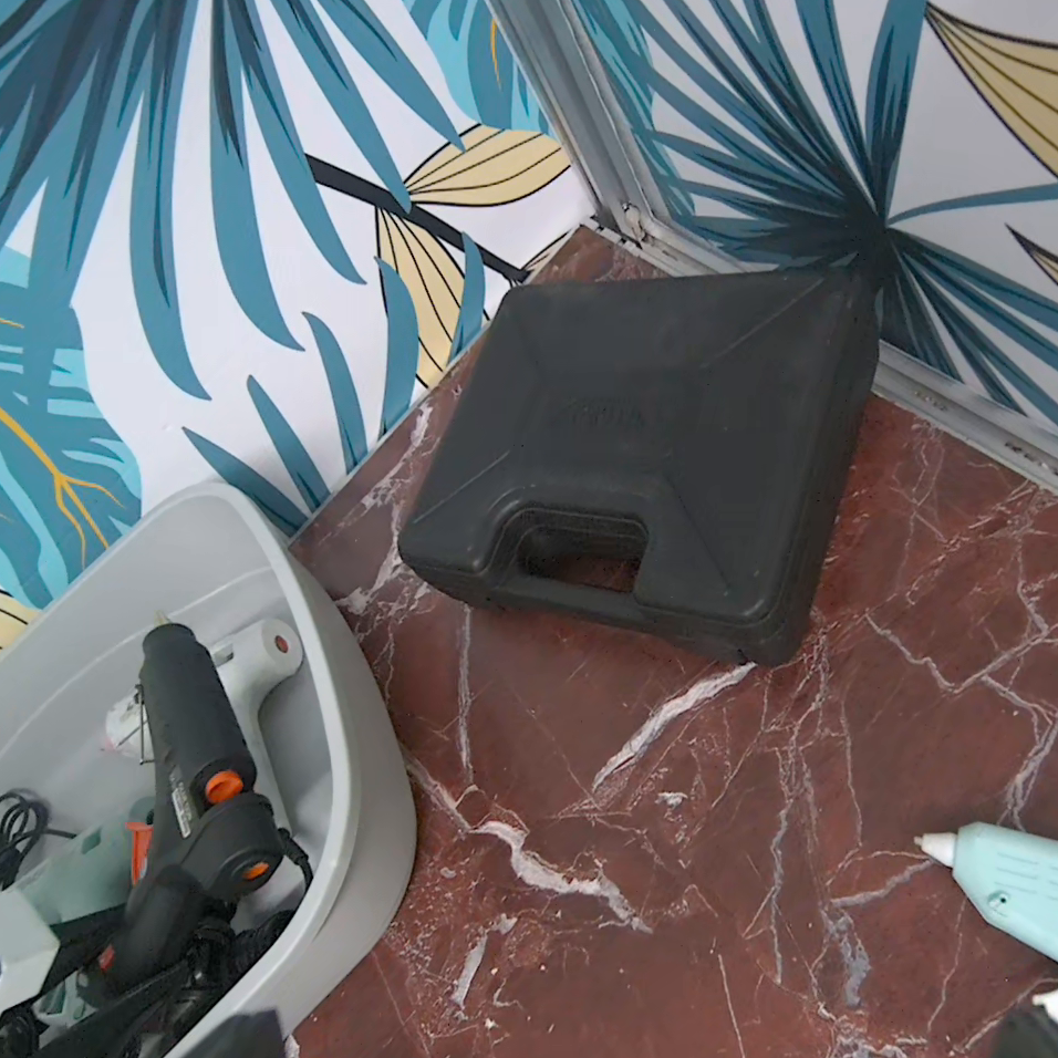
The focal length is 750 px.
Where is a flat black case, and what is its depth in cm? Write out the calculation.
Position in the image: (642, 457)
Edge pixels: (599, 622), (675, 277)
Size in pixels = √((675 - 599)² + (622 - 277)²) = 353 px
Actual size ≈ 18.4 cm
Depth = focal length × actual size / size in pixels = 750 × 18.4 / 353 = 39.1 cm
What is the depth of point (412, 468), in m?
0.55
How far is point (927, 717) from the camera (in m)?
0.34
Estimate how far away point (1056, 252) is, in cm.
31.7
